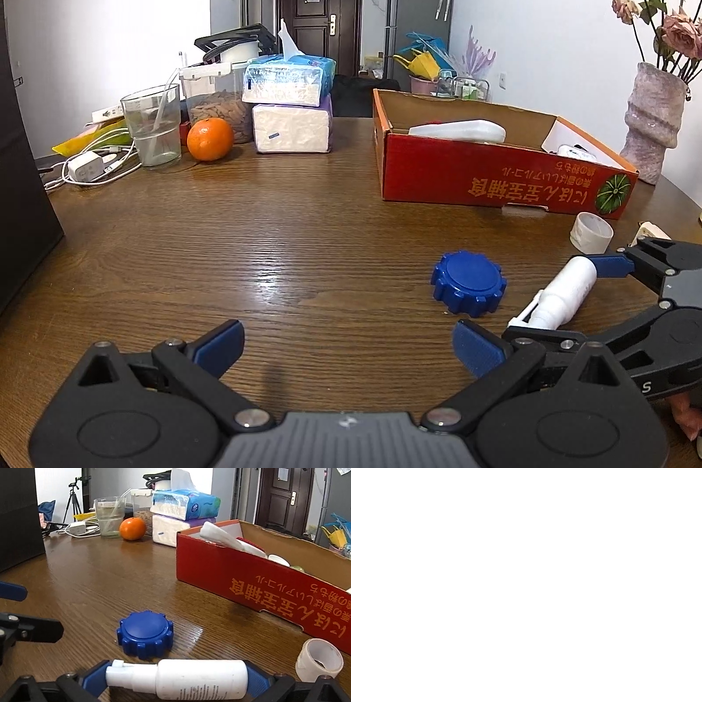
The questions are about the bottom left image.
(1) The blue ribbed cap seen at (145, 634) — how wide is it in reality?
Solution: about 0.051 meters
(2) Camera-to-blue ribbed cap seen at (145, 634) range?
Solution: about 0.177 meters
